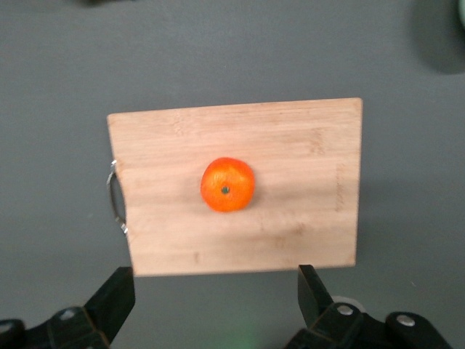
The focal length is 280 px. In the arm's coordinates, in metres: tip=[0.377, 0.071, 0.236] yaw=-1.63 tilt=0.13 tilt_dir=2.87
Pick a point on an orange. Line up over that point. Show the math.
Orange: pixel (228, 179)
Where the gripper would land: (229, 198)
Gap right in the picture: about -0.001 m
Gap up in the picture: about 0.022 m
Picture right, in the arm's axes = (cos(yaw), sin(yaw)) = (cos(-1.63), sin(-1.63)) = (-0.059, -0.998)
Picture up, in the arm's axes = (-sin(yaw), cos(yaw)) = (0.998, -0.059)
Move = gap right * picture right + gap up * picture up = -0.001 * (-0.059, -0.998) + 0.022 * (0.998, -0.059) = (0.022, 0.000) m
Goal = tip + move = (0.377, 0.071) + (0.022, 0.000) = (0.399, 0.071) m
Distance to move = sqrt(0.022^2 + 0.000^2) = 0.022 m
Lined up already (within 0.02 m)? 0.022 >= 0.02, so no
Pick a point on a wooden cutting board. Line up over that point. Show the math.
Wooden cutting board: pixel (299, 145)
Where the gripper would land: (229, 198)
Gap right in the picture: about 0.092 m
Gap up in the picture: about 0.056 m
Picture right, in the arm's axes = (cos(yaw), sin(yaw)) = (cos(-1.63), sin(-1.63)) = (-0.059, -0.998)
Picture up, in the arm's axes = (-sin(yaw), cos(yaw)) = (0.998, -0.059)
Move = gap right * picture right + gap up * picture up = 0.092 * (-0.059, -0.998) + 0.056 * (0.998, -0.059) = (0.050, -0.095) m
Goal = tip + move = (0.377, 0.071) + (0.050, -0.095) = (0.427, -0.024) m
Distance to move = sqrt(0.050^2 + (-0.095)^2) = 0.107 m
Lined up already (within 0.02 m)? 0.107 >= 0.02, so no
